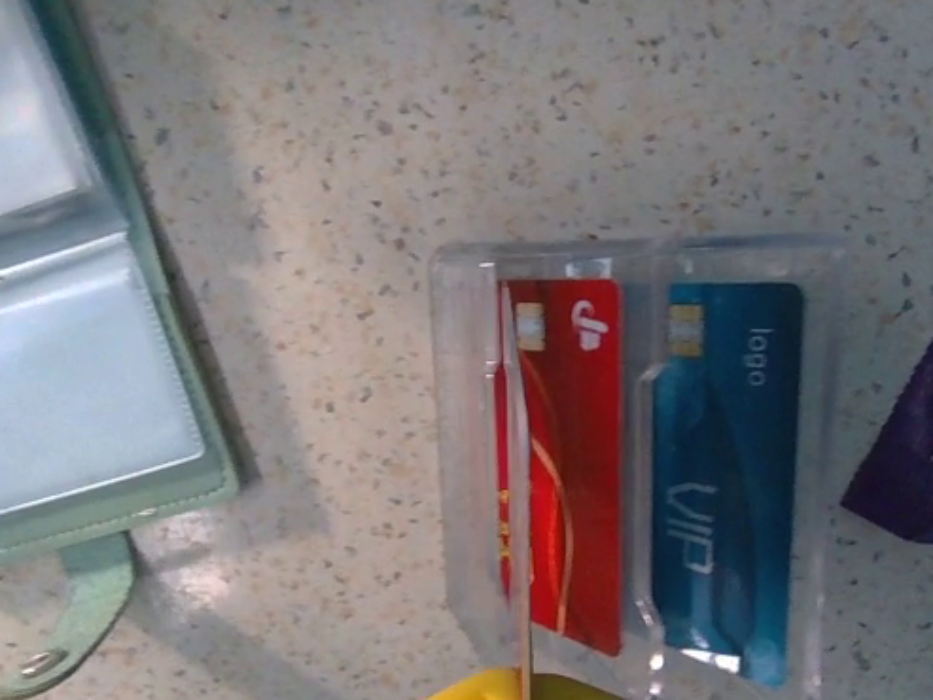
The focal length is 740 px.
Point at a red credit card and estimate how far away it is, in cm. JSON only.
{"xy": [568, 318], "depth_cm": 16.1}
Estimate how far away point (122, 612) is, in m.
0.205
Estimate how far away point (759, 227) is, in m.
0.192
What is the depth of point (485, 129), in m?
0.188
